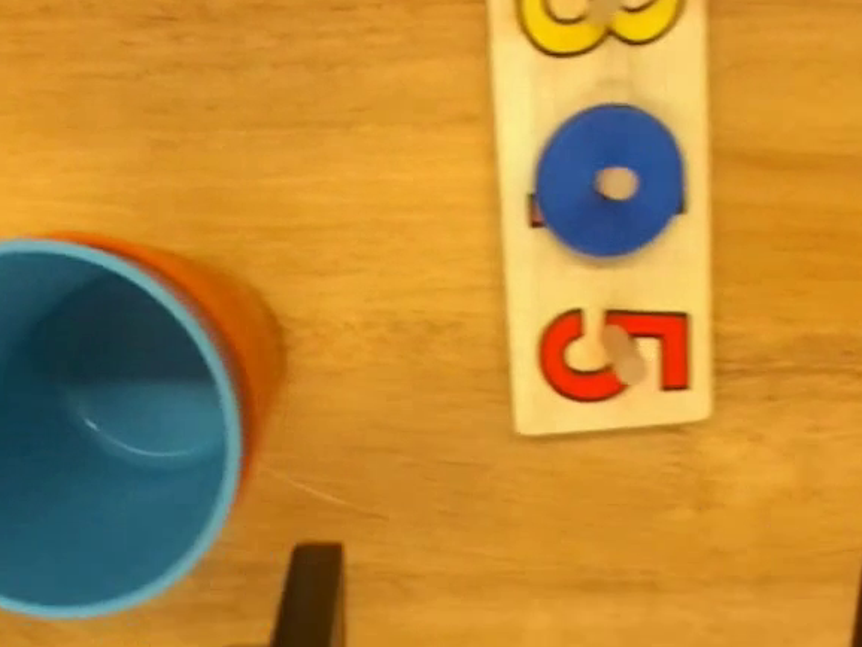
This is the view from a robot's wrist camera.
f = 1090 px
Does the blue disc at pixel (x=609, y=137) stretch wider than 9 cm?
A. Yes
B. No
B
